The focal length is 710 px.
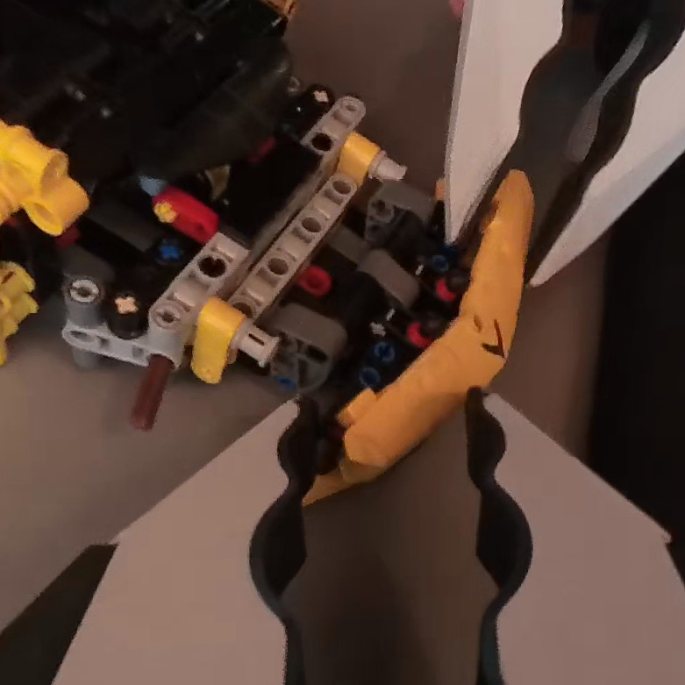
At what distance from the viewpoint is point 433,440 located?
0.588 feet

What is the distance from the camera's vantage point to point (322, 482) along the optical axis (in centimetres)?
15.1

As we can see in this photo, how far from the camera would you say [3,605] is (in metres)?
0.136

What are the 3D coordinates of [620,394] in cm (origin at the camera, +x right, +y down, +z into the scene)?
(7.7, 1.6, 18.9)

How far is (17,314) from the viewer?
0.154 meters

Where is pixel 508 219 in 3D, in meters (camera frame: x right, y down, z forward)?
(0.042, -0.028, 0.179)

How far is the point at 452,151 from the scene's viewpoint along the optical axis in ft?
0.582

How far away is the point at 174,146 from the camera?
15.2cm

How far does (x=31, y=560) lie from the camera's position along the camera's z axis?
0.464 feet

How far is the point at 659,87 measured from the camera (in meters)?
0.173

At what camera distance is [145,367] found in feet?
0.561
